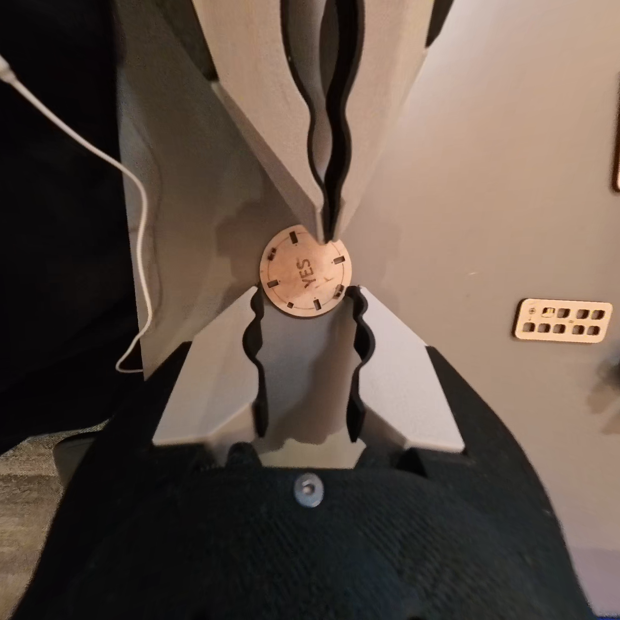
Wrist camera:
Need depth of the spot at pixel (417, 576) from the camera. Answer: That's 4.0 cm.
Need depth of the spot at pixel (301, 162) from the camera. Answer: That's 8.1 cm.
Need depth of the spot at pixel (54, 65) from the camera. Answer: That's 11.6 cm.
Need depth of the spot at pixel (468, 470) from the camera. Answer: That's 5.7 cm.
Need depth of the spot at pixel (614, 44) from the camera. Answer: That's 13.0 cm.
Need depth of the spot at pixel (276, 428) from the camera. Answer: That's 17.5 cm.
